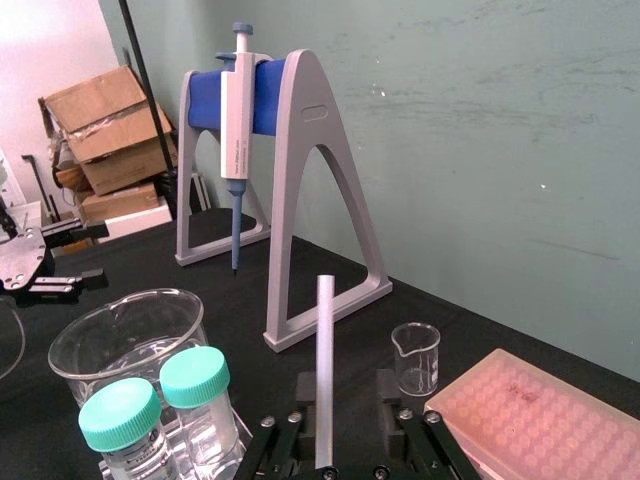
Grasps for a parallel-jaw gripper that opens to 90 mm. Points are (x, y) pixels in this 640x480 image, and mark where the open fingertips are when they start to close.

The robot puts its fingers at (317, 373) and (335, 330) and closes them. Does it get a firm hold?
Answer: No

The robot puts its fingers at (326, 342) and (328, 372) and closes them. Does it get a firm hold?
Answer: No

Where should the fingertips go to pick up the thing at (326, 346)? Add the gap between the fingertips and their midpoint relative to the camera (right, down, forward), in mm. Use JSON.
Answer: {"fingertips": [[297, 369], [357, 367]], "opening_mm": 29, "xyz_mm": [2, 58, 185]}

